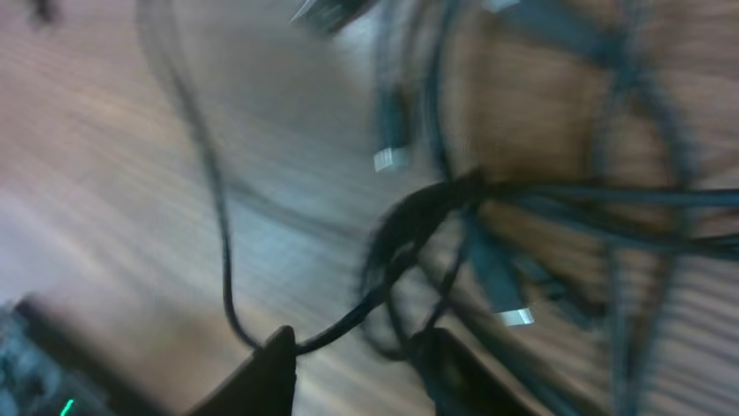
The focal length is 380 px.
What's nearer the camera in this picture, pixel (238, 151) or pixel (498, 339)?

pixel (498, 339)

Estimate how far pixel (573, 121) lies from pixel (498, 339) in the physical scene. Use millimetres. No need to be exact.

78

Depth to pixel (262, 283), please. Use millimetres. No need to be exact.

187

What's the depth of pixel (733, 113) in this frame, in millimetres? No need to be exact.

91

So how far away from us is pixel (179, 118) in this picture, in millimetres? No need to be exact.

185

How far is it from pixel (262, 283) over to pixel (179, 118), in millimetres? No need to be exact.

92

Depth estimate for pixel (573, 121), please. Use millimetres. No need to be exact.

107

